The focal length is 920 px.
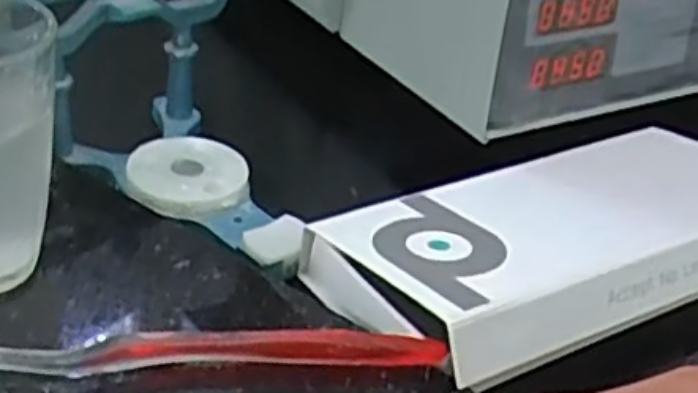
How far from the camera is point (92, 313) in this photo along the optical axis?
32.2 centimetres

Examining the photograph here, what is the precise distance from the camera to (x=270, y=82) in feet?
1.968

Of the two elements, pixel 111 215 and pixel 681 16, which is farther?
pixel 681 16

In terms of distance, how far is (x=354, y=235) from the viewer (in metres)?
0.362

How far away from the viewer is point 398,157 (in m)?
0.502

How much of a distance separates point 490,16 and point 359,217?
138 mm

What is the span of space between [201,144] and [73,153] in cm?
6.1

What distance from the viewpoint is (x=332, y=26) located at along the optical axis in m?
0.538

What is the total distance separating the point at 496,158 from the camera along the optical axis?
451mm

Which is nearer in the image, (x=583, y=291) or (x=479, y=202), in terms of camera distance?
(x=583, y=291)

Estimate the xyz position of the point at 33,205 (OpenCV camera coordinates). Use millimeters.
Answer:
(-112, 3, 318)

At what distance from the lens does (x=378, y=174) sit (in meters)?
0.519

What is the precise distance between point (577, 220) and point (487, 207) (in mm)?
38

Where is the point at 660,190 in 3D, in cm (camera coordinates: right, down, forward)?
(14.1, -0.2, 43.3)

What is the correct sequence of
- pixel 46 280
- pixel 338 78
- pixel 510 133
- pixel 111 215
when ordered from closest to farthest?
pixel 46 280 → pixel 111 215 → pixel 510 133 → pixel 338 78

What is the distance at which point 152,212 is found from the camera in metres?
0.390

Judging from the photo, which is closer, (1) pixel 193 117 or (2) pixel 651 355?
(2) pixel 651 355

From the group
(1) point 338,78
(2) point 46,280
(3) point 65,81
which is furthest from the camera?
(1) point 338,78

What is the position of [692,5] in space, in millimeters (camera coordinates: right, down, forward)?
(178, -99, 502)

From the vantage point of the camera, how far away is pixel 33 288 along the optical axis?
32.6 cm

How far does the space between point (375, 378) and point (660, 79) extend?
0.930 feet

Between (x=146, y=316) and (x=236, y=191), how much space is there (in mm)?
100

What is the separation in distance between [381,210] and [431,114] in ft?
0.337
